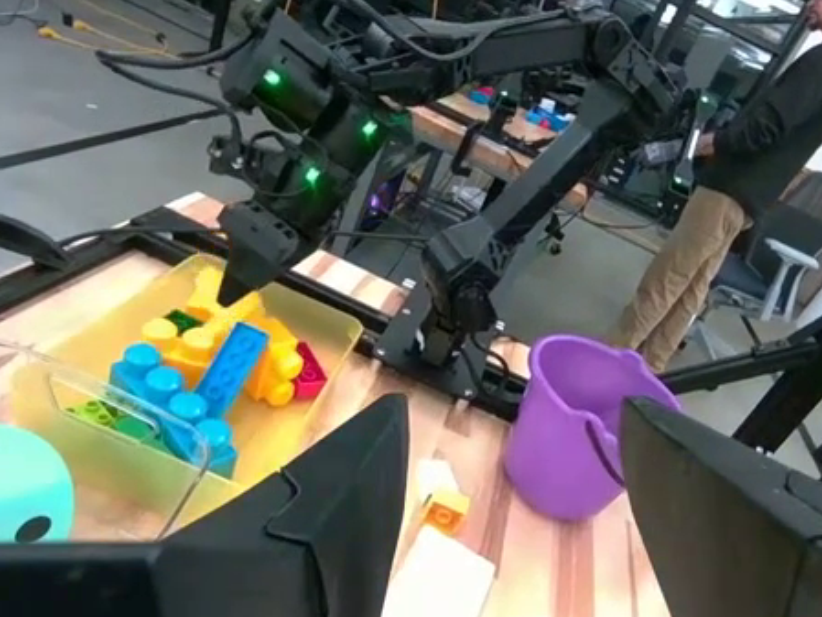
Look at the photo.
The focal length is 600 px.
(1) Calculate the end-effector-frame translation, excluding approach, that aligns the gripper with the smooth purple plastic bucket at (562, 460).
(1) left by 2.9 inches, then up by 9.5 inches
(2) left by 2.9 inches, then down by 9.5 inches
(3) right by 2.9 inches, then up by 9.5 inches
(4) right by 2.9 inches, then down by 9.5 inches
Solution: (4) right by 2.9 inches, then down by 9.5 inches
(2) How far is the smooth purple plastic bucket in front of your fingers, counting only the direction they point?
(1) 61.2 inches
(2) 14.1 inches
(3) 37.5 inches
(4) 23.0 inches
Solution: (2) 14.1 inches
